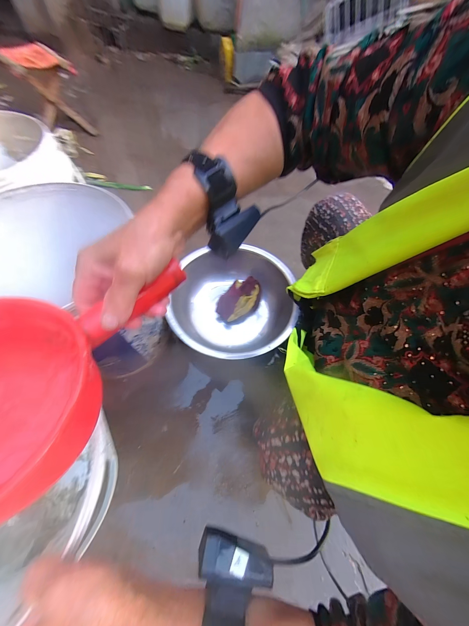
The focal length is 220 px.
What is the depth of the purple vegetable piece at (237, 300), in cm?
72.6
